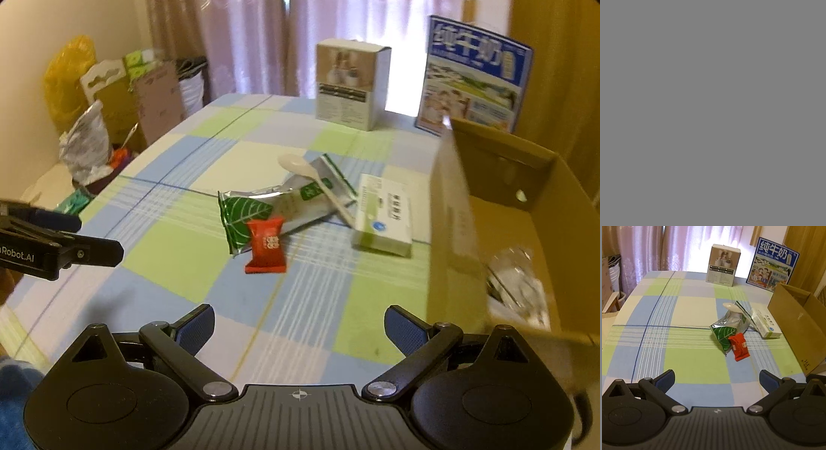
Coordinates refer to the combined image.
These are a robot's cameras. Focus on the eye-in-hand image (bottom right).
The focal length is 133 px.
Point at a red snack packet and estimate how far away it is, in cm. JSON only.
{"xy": [740, 348], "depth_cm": 31.0}
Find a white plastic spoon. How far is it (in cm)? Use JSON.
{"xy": [732, 307], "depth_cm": 36.4}
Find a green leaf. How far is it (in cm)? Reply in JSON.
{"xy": [726, 332], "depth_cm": 32.0}
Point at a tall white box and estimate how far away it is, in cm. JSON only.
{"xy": [722, 266], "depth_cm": 50.8}
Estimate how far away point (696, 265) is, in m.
1.29
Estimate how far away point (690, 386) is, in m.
0.25
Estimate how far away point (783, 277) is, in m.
0.57
